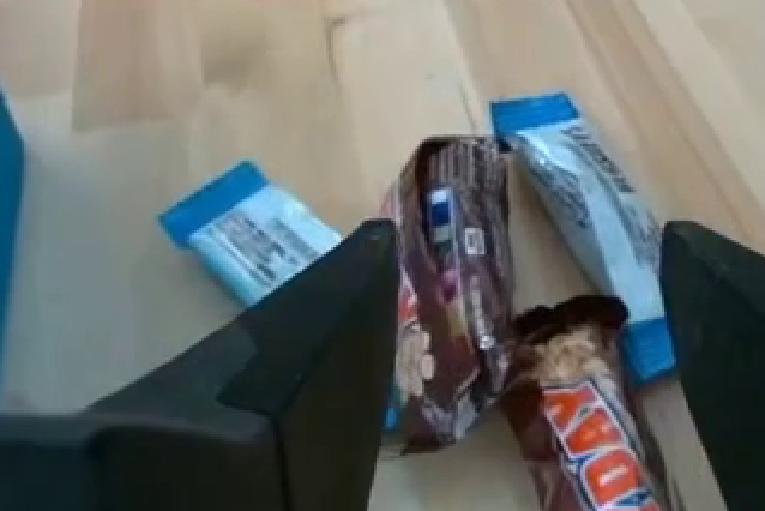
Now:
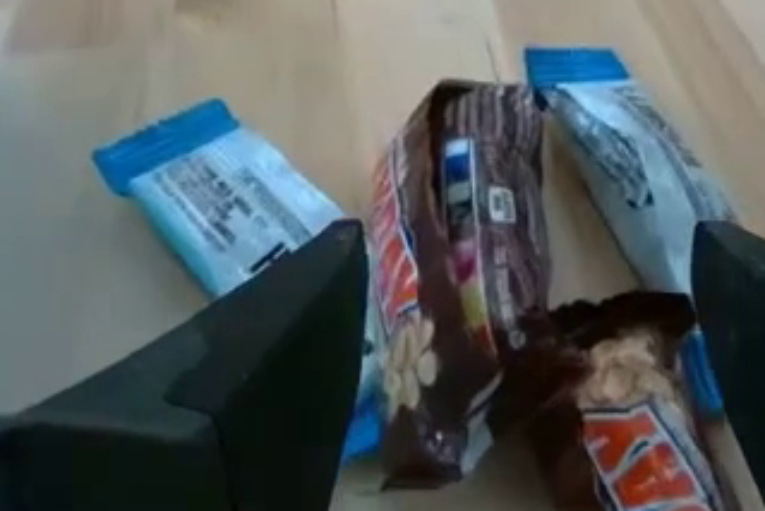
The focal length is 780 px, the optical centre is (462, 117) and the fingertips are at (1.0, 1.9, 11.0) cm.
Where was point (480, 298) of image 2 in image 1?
[461, 314]
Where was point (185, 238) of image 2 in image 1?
[237, 279]
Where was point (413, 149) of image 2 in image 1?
[406, 198]
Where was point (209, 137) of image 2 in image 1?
[246, 194]
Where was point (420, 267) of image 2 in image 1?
[417, 292]
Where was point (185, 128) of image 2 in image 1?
[226, 188]
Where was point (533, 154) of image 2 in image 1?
[500, 192]
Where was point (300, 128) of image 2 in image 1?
[316, 179]
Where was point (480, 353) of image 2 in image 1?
[462, 354]
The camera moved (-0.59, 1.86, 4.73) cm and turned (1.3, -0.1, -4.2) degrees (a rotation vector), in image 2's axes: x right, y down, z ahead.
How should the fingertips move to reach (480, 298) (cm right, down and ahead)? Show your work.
Same point in image 1: (461, 314)
Lens distortion: small
Without the rotation = (461, 314) rotated by (-1.3, 0.1, 4.2) degrees = (447, 332)
Disparity in y = 332 - 298 = 34 px
Pixels from centre = 332 - 117 = 215 px
Depth = (focal length * move down - pixels from centre * move ahead) / disparity = (780 * 1.86 - 215 * 4.73) / 34 = (1450.8 - 1016.95) / 34 = 433.85 / 34 = 12.8 cm
Right of the camera = (x - centre x) * depth / focal length = (480 - 462) * 12.8 / 780 = 0.3 cm
Down from the camera = (y - centre y) * depth / focal length = (298 - 117) * 12.8 / 780 = 3.0 cm
Offset = (right, down, depth) - fingertips = (0.3, 3.0, 12.8) - (1.0, 1.9, 11.0) = (-0.7, 1.1, 1.8) cm
Between the fingers? maybe
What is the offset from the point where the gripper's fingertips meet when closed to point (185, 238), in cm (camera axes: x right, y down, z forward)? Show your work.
Same point in image 1: (237, 279)
Lens distortion: small
Without the rotation = (237, 279) rotated by (-1.3, 0.1, 4.2) degrees = (225, 280)
Disparity in y = 280 - 238 = 42 px
Pixels from centre = 280 - 117 = 163 px
Depth = (focal length * move down - pixels from centre * move ahead) / disparity = (780 * 1.86 - 163 * 4.73) / 42 = (1450.8 - 770.99) / 42 = 679.81 / 42 = 16.2 cm
Right of the camera = (x - centre x) * depth / focal length = (185 - 462) * 16.2 / 780 = -5.8 cm
Down from the camera = (y - centre y) * depth / focal length = (238 - 117) * 16.2 / 780 = 2.5 cm
Offset = (right, down, depth) - fingertips = (-5.8, 2.5, 16.2) - (1.0, 1.9, 11.0) = (-6.8, 0.6, 5.2) cm
Between the fingers? no
